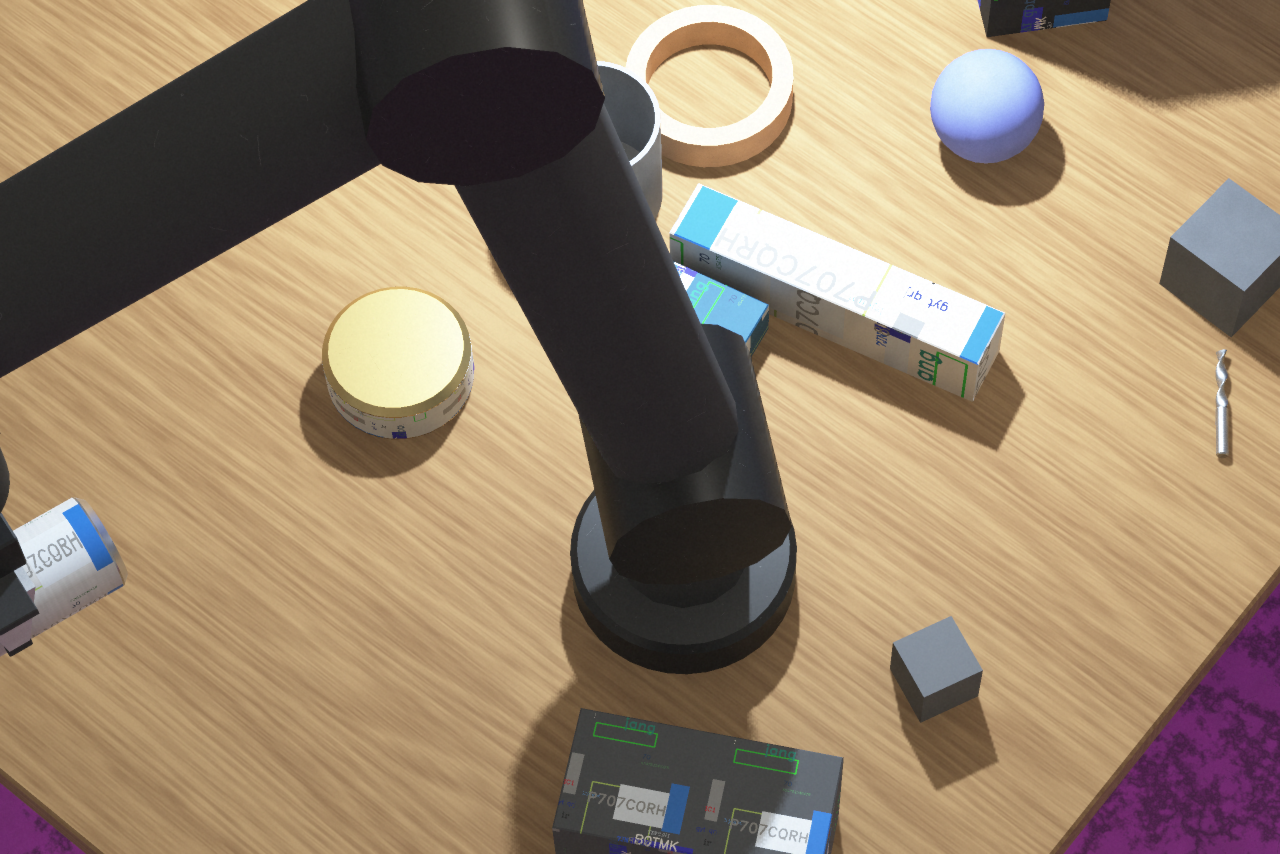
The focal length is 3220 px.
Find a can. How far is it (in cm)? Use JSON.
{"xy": [398, 362], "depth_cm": 182.0}
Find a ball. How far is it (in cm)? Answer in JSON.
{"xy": [987, 106], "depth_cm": 186.0}
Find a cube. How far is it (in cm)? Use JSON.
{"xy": [936, 669], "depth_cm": 172.5}
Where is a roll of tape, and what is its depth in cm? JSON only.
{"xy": [735, 36], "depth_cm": 194.4}
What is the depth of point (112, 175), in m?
1.32
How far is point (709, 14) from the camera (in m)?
1.94
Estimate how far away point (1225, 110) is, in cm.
192.7
